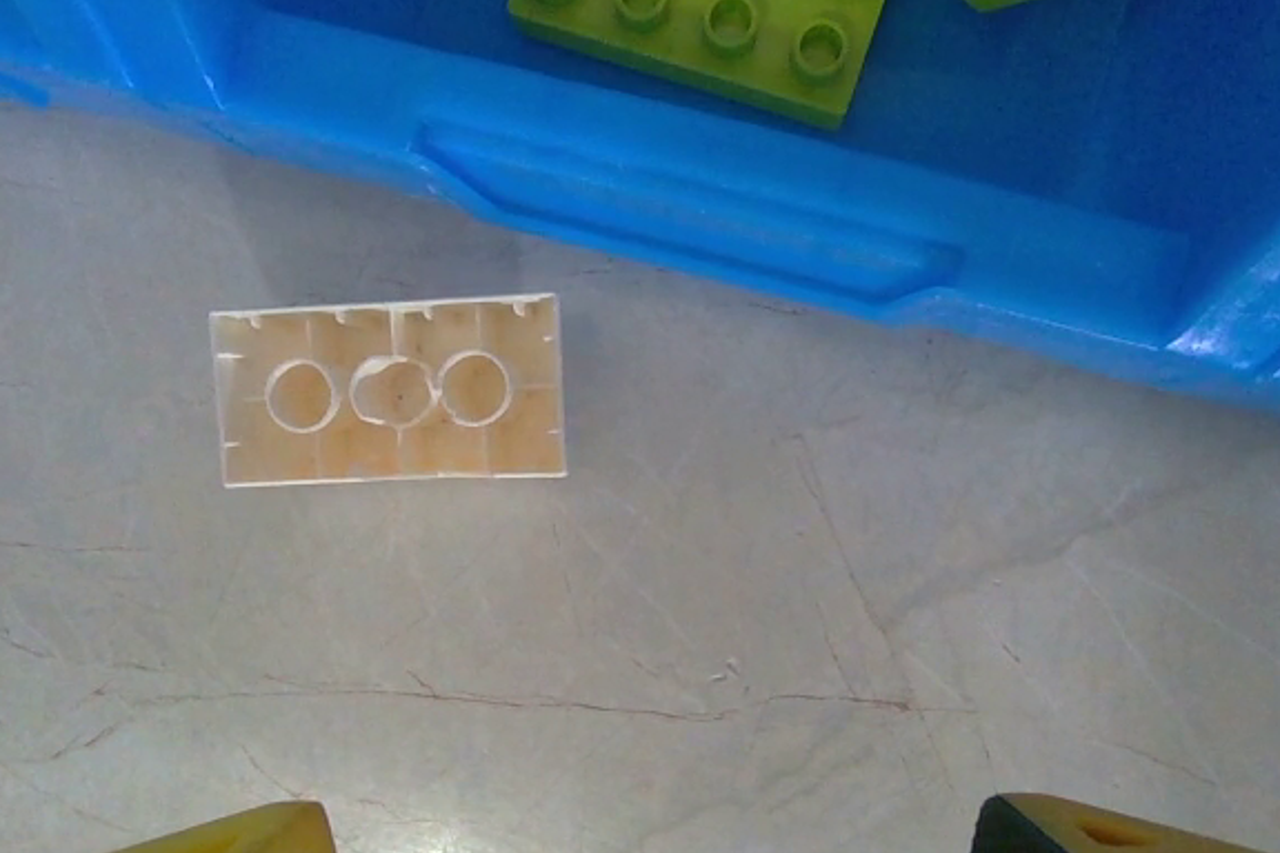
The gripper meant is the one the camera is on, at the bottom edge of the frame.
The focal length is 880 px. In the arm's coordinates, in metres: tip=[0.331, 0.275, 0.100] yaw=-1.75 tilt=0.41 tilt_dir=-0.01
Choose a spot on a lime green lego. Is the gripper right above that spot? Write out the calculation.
Lime green lego: at (698, 16)
Spot straight below the gripper: (683, 666)
Gap right in the picture: about 0.005 m
Gap up in the picture: about 0.118 m
Picture right, in the arm's axes = (cos(yaw), sin(yaw)) = (cos(-1.75), sin(-1.75)) = (-0.178, -0.984)
Picture up, in the arm's axes = (-sin(yaw), cos(yaw)) = (0.984, -0.178)
Move = gap right * picture right + gap up * picture up = 0.005 * (-0.178, -0.984) + 0.118 * (0.984, -0.178) = (0.115, -0.026) m
New position = tip + move = (0.331, 0.275) + (0.115, -0.026) = (0.446, 0.249) m
Length of the move = sqrt(0.115^2 + (-0.026)^2) = 0.118 m
Lined up (within 0.02 m)? 0.118 >= 0.02, so no
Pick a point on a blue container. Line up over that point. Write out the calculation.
Blue container: at (698, 172)
Spot straight below the gripper: (683, 666)
Gap right in the picture: about 0.005 m
Gap up in the picture: about 0.078 m
Picture right, in the arm's axes = (cos(yaw), sin(yaw)) = (cos(-1.75), sin(-1.75)) = (-0.178, -0.984)
Picture up, in the arm's axes = (-sin(yaw), cos(yaw)) = (0.984, -0.178)
Move = gap right * picture right + gap up * picture up = 0.005 * (-0.178, -0.984) + 0.078 * (0.984, -0.178) = (0.076, -0.019) m
New position = tip + move = (0.331, 0.275) + (0.076, -0.019) = (0.407, 0.256) m
Length of the move = sqrt(0.076^2 + (-0.019)^2) = 0.078 m
Lined up to begin with (within 0.02 m)? 0.078 >= 0.02, so no
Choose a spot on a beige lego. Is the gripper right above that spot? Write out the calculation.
Beige lego: at (385, 394)
Spot straight below the gripper: (683, 666)
Gap right in the picture: about -0.051 m
Gap up in the picture: about 0.054 m
Picture right, in the arm's axes = (cos(yaw), sin(yaw)) = (cos(-1.75), sin(-1.75)) = (-0.178, -0.984)
Picture up, in the arm's axes = (-sin(yaw), cos(yaw)) = (0.984, -0.178)
Move = gap right * picture right + gap up * picture up = -0.051 * (-0.178, -0.984) + 0.054 * (0.984, -0.178) = (0.062, 0.041) m
New position = tip + move = (0.331, 0.275) + (0.062, 0.041) = (0.393, 0.316) m
Length of the move = sqrt(0.062^2 + 0.041^2) = 0.074 m
Lined up (within 0.02 m)? 0.074 >= 0.02, so no
